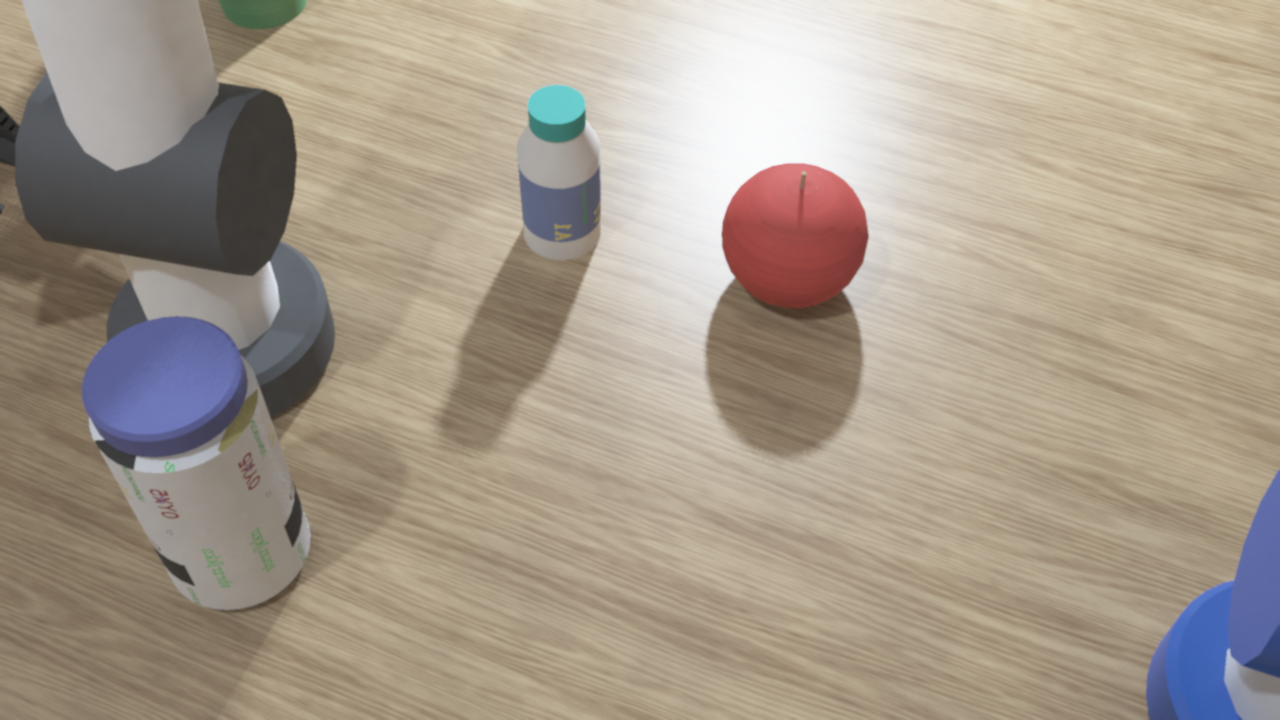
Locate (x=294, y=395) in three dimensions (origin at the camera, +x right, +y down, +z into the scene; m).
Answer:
(-0.177, 0.018, 0.684)

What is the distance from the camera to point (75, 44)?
0.52 meters

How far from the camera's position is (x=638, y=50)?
86.5 cm

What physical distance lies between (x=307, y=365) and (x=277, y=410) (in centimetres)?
2.8

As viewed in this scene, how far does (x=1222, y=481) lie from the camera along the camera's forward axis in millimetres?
672

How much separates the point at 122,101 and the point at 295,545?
0.689 feet

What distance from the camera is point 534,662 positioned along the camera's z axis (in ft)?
2.00

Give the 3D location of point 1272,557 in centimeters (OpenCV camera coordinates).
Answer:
(23.9, 7.5, 50.6)

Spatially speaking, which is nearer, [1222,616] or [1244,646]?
[1244,646]

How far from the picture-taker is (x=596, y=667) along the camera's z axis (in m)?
0.61

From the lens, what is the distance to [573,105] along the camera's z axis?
69.1 cm

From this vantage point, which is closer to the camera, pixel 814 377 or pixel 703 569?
pixel 703 569

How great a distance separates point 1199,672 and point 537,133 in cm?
40.4

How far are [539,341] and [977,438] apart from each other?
0.771ft

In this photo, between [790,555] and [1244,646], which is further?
[790,555]

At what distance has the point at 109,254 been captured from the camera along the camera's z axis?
0.75m

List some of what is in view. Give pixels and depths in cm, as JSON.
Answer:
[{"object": "bottle", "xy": [559, 175], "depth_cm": 70.2}]

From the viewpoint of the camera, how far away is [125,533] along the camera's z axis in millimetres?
645
